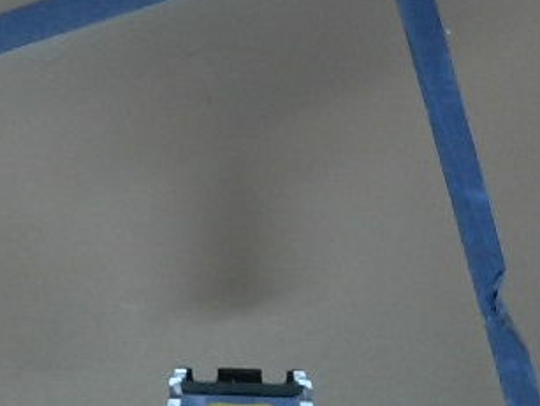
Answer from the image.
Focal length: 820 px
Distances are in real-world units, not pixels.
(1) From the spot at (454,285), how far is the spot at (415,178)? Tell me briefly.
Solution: Around 3.3 cm, point to point.
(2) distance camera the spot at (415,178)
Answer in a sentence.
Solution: The spot at (415,178) sits about 23.5 cm away.
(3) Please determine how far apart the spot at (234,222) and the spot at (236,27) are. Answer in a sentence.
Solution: The distance is about 5.3 cm.
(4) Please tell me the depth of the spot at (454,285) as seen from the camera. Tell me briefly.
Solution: Estimated at 23.9 cm.
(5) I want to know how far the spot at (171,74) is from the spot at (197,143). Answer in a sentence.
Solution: They're about 2.0 cm apart.
